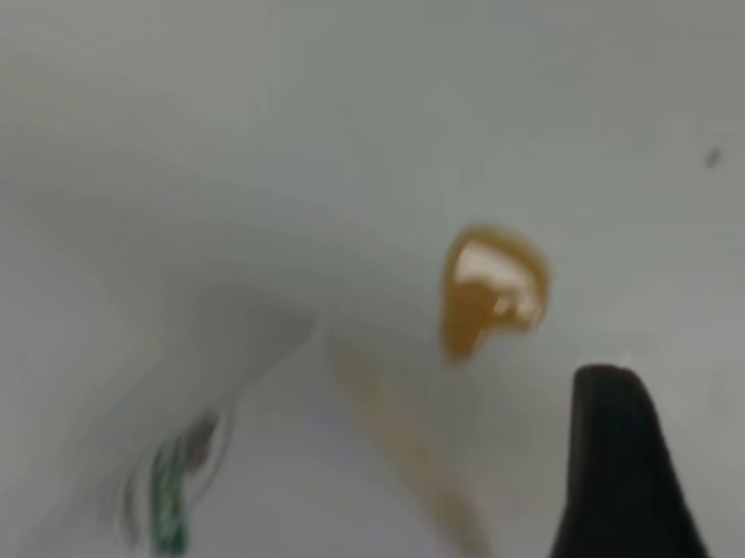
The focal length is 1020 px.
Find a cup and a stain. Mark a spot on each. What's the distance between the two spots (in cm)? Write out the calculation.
Cup: at (191, 498), depth ≈ 34.8 cm
Stain: at (493, 288), depth ≈ 36.2 cm
Difference in the image plane ≈ 12.5 cm
Depth difference = 36.2 − 34.8 = 1.4 cm
Distance = √(difference in the image plane² + depth difference²) = √(12.5² + 1.4²) = 12.6 cm
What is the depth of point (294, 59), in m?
0.36
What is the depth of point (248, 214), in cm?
36.0
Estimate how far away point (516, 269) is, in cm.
36.3
